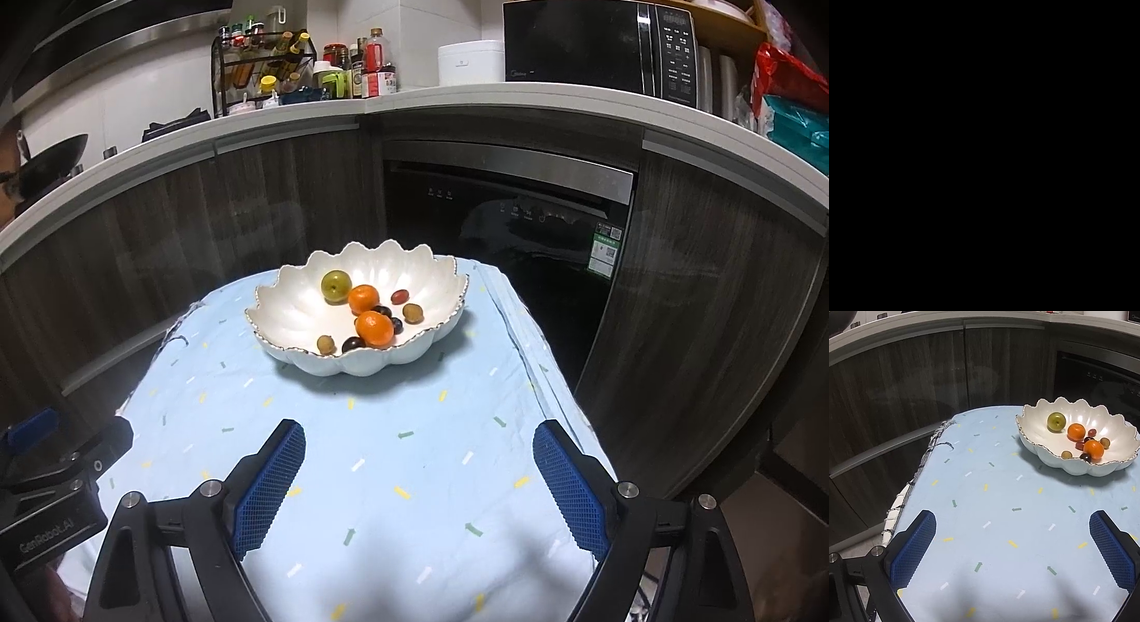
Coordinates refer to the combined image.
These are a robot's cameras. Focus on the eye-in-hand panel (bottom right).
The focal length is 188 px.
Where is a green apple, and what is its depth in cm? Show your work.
Position in the image: (1056, 422)
Edges: (1046, 421), (1066, 422)
Apparent size = √((1066 − 1046)² + (422 − 421)²) = 20 px
Actual size ≈ 4.9 cm
Depth = focal length × actual size / apparent size = 188 × 4.9 / 20 = 46.1 cm
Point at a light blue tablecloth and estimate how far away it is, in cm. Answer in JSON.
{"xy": [1009, 510], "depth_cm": 29.1}
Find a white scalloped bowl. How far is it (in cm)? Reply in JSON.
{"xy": [1121, 434], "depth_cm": 40.8}
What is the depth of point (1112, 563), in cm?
7.2
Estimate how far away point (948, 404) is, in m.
0.60
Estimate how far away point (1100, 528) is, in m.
0.09
